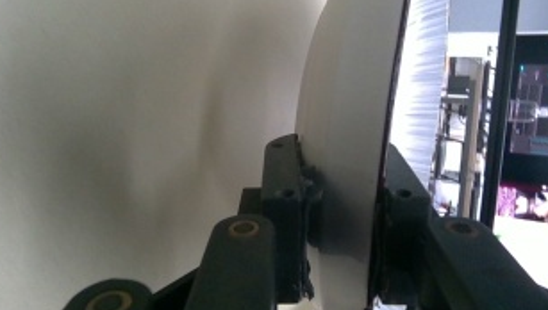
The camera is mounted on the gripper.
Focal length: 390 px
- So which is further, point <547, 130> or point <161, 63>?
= point <547, 130>
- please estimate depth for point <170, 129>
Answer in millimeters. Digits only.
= 141
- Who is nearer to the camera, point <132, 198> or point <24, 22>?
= point <24, 22>
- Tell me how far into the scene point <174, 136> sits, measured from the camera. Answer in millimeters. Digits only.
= 142
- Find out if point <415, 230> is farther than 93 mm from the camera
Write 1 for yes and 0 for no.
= 0
